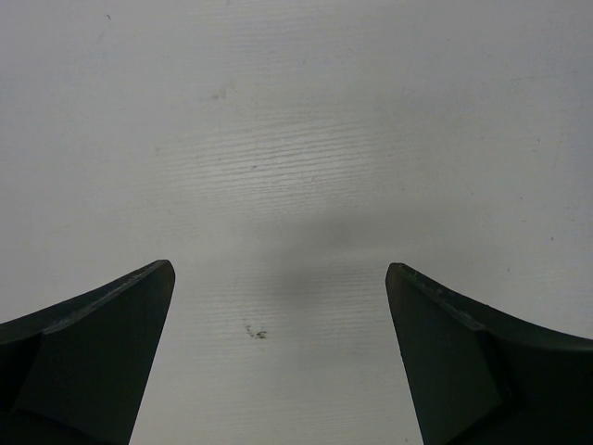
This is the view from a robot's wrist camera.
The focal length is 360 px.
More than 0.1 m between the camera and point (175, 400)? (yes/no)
yes
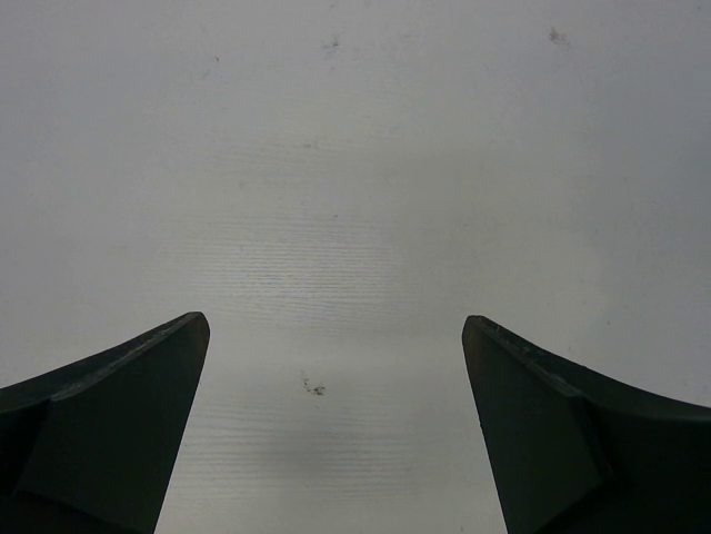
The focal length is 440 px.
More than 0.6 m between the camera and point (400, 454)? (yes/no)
no
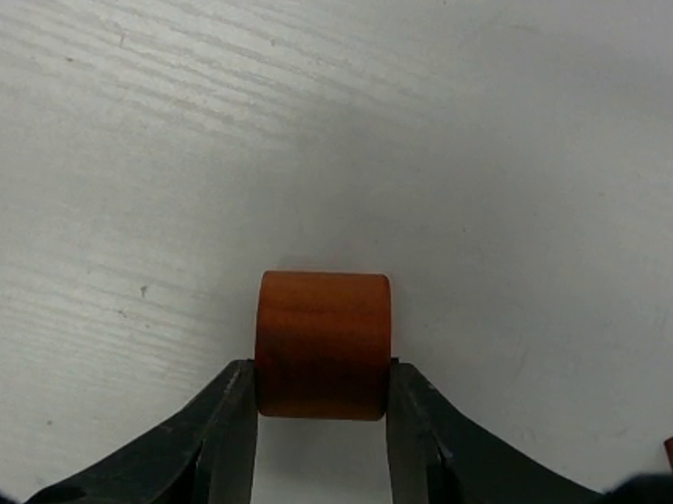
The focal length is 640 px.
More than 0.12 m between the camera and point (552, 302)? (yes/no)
yes
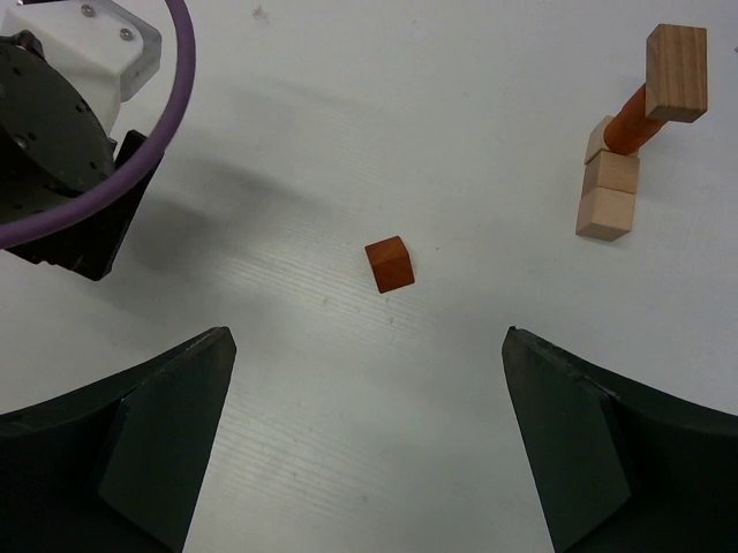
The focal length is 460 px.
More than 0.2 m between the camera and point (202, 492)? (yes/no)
yes
